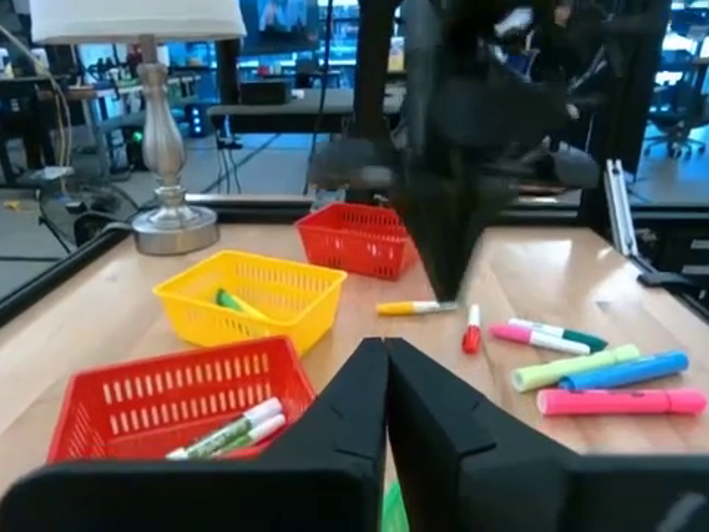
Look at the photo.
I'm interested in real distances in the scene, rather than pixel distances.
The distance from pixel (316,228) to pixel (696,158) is 4.748 meters.
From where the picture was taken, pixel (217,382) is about 0.353 meters away.
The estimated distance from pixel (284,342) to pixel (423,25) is 0.230 meters.
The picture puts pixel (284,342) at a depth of 0.358 meters.
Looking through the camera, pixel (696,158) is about 4.208 meters away.
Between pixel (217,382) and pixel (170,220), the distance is 0.395 meters.
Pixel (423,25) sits 0.267 meters from the camera.
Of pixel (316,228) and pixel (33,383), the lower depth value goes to pixel (33,383).
